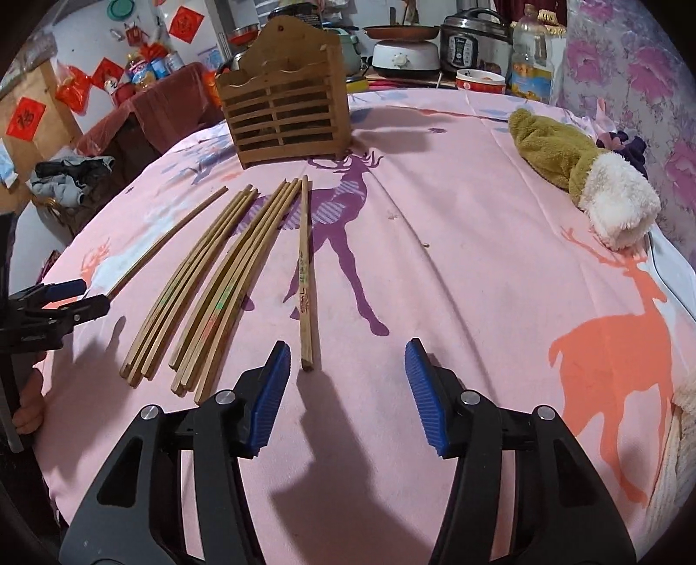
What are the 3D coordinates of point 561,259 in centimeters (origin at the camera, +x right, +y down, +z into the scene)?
(15.4, -1.4, 14.8)

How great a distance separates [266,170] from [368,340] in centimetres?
25.7

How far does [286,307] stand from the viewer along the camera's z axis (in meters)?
0.159

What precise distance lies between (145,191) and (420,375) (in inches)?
20.22

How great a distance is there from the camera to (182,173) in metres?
0.354

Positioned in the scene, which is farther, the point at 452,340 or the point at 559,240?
the point at 559,240

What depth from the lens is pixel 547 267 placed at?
0.481 ft

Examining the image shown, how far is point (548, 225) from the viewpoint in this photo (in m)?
0.173

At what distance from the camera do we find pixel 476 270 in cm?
15.4

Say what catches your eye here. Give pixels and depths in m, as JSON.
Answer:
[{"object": "lone printed chopstick", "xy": [306, 278], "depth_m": 0.169}]

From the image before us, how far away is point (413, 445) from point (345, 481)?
34 mm

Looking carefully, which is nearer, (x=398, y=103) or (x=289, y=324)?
(x=289, y=324)

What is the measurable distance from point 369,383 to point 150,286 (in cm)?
20.4

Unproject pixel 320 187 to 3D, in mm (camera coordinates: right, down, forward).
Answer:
(-26, -85, 243)

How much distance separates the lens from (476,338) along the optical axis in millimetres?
126

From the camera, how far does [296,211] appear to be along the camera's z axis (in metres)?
0.222

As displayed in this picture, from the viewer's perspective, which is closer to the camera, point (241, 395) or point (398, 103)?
point (241, 395)

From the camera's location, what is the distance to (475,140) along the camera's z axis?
0.283 metres
